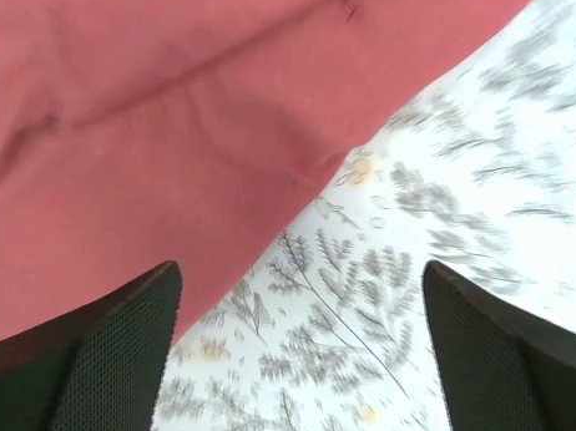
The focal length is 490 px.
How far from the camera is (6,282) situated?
260 mm

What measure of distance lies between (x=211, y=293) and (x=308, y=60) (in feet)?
0.436

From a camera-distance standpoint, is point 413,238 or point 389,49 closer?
point 389,49

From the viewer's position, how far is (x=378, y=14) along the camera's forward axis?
0.251m

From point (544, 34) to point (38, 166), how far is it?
0.286m

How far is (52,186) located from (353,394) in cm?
20.1

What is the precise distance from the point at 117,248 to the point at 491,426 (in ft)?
0.697

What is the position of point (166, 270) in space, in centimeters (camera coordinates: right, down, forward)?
(-3.4, 1.5, 13.8)

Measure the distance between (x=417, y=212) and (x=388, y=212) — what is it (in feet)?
0.055

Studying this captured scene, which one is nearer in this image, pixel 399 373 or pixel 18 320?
pixel 18 320

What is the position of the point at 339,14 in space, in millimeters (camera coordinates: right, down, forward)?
(27, -104, 249)

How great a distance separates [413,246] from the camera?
0.277 metres

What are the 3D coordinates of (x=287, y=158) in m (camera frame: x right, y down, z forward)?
(0.000, -0.031, 0.265)

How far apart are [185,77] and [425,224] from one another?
153 mm

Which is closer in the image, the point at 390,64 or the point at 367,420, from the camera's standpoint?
the point at 390,64

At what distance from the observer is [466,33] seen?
0.255m

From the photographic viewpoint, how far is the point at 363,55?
0.253 m

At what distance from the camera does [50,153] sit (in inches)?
10.05

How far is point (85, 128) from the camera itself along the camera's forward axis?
255mm

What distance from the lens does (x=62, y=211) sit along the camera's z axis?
10.17 inches

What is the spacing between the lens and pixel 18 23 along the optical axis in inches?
9.73
